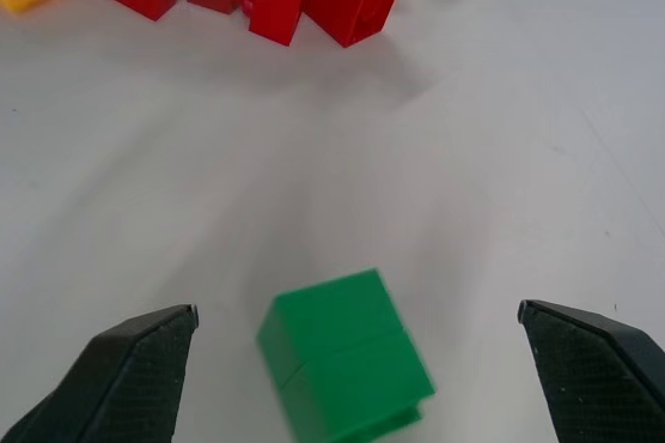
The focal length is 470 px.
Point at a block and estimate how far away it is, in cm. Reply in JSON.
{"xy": [346, 362], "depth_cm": 12.1}
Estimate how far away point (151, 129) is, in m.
0.17
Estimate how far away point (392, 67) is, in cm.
22.3
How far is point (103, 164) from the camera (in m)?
0.15
